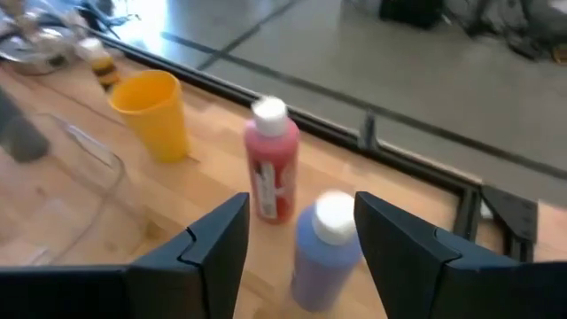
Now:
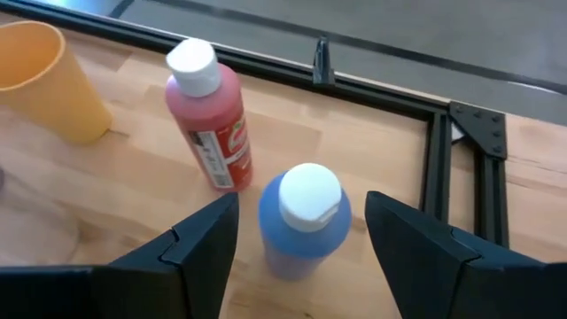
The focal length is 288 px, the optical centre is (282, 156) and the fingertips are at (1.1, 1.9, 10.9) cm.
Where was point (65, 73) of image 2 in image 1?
[171, 108]
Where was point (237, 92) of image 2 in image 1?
[296, 140]
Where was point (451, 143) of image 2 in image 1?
[480, 219]
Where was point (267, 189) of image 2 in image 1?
[303, 213]
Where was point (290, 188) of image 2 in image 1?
[323, 205]
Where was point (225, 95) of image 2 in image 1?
[288, 139]
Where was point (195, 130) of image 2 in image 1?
[260, 161]
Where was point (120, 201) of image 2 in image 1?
[182, 212]
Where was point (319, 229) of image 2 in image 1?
[339, 244]
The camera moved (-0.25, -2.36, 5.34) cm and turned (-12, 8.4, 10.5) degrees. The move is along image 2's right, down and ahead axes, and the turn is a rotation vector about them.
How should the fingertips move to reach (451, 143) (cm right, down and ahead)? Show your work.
In image 1: (480, 219)
Lens distortion: small
With the camera's turn undone = (480, 219) rotated by (12, -8.4, -10.5) degrees = (424, 125)
Shift in x = 424 - 451 = -27 px
Pixels from centre = 424 - 282 = 142 px
Depth = (focal length * move right - pixels from centre * move ahead) / shift = (288 * (-0.25) - 142 * 5.34) / (-27) = (-72 - 758.28) / (-27) = -830.28 / (-27) = 30.8 cm
Right of the camera: about 18.3 cm
Down from the camera: about -1.4 cm
From the fingertips = (right, down, depth) - fingertips = (18.3, -1.4, 30.8) - (1.1, 1.9, 10.9) = (17.2, -3.3, 19.9) cm
Between the fingers? no
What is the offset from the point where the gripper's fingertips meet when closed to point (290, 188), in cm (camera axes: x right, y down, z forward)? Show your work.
In image 1: (323, 205)
Lens distortion: small
With the camera's turn undone = (323, 205) rotated by (12, -8.4, -10.5) degrees = (283, 140)
Shift in y = 140 - 188 = -48 px
Pixels from centre = 140 - 156 = -16 px
Depth = (focal length * move down - pixels from centre * move ahead) / shift = (288 * (-2.36) - (-16) * 5.34) / (-48) = (-679.68 - (-85.44)) / (-48) = -594.24 / (-48) = 12.4 cm
Right of the camera = (x - centre x) * depth / focal length = (290 - 282) * 12.4 / 288 = 0.3 cm
Down from the camera = (y - centre y) * depth / focal length = (188 - 156) * 12.4 / 288 = 1.4 cm
From the fingertips = (right, down, depth) - fingertips = (0.3, 1.4, 12.4) - (1.1, 1.9, 10.9) = (-0.8, -0.5, 1.5) cm
Between the fingers? no
